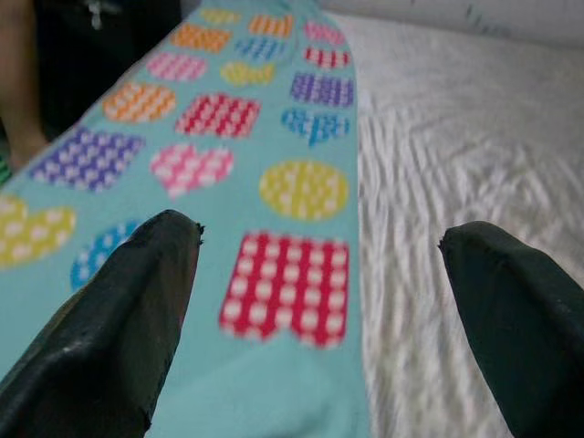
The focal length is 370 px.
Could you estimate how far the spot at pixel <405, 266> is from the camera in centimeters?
Roughly 45.5 centimeters
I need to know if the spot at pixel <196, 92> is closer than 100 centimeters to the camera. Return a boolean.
True
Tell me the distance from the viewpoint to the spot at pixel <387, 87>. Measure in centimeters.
Roughly 82.3 centimeters
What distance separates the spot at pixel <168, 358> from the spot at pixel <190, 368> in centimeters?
Roughly 28.1 centimeters
